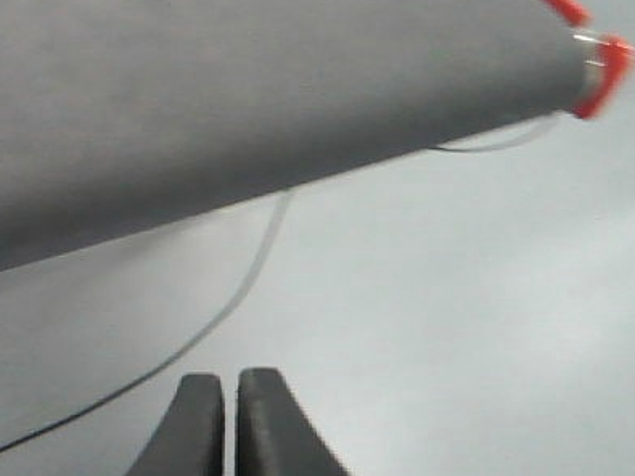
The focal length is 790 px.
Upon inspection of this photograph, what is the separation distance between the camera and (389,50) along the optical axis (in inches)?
26.87

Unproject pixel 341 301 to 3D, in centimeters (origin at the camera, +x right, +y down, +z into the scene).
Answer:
(4.4, 11.7, 147.6)

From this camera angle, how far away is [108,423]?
1.20 meters

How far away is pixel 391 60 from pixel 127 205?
10.89 inches

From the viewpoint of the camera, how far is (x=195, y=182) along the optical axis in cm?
53.7

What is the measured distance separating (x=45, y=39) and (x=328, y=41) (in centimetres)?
23.1

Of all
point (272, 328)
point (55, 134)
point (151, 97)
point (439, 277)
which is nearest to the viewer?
point (55, 134)

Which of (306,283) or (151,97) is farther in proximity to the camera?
(306,283)

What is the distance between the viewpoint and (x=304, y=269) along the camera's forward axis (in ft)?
4.94

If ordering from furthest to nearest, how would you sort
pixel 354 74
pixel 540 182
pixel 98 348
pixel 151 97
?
pixel 540 182 > pixel 98 348 > pixel 354 74 > pixel 151 97

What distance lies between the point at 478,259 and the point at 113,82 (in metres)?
1.19

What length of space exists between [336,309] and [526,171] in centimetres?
66.9

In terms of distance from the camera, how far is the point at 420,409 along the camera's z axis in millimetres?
1360

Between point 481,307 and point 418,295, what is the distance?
0.12m

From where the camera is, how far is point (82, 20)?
1.986 ft

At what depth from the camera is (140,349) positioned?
1.30 meters

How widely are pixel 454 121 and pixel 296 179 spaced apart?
0.17m

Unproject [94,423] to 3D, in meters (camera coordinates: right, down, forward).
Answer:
(-0.340, 0.284, 1.188)

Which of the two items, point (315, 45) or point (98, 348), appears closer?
point (315, 45)

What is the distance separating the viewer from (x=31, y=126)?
507mm

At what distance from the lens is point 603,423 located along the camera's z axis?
142.8 centimetres

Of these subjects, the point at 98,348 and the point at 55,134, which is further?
the point at 98,348

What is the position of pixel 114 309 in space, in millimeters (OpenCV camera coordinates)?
(-344, 123, 1326)
